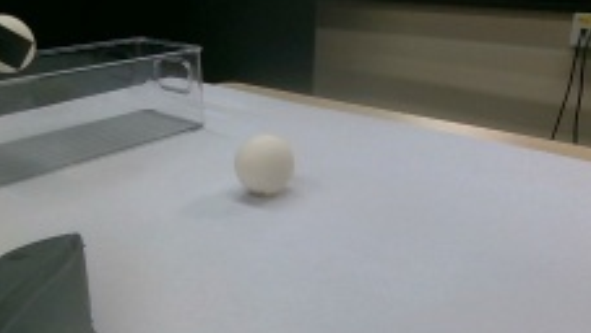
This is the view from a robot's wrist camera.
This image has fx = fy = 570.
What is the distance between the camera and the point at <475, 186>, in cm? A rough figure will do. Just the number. 38
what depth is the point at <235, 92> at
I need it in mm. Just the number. 644
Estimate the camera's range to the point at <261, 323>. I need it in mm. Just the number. 245
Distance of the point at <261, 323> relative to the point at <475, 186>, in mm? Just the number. 203
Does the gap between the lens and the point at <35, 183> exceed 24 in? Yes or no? no
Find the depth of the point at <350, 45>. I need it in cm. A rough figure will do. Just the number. 188
